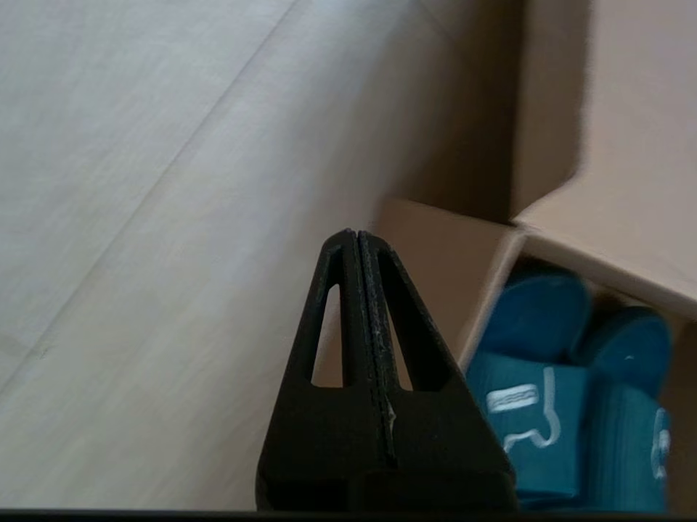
Q: Depth reading at point 221,480? (in centimeters)
A: Close to 32.1 cm.
Q: From this vantage point, how far off is point 192,266? (in centimeters)
A: 27.0 cm.
Q: Let me know the depth of point 229,393. (in centimeters)
A: 30.3 cm.
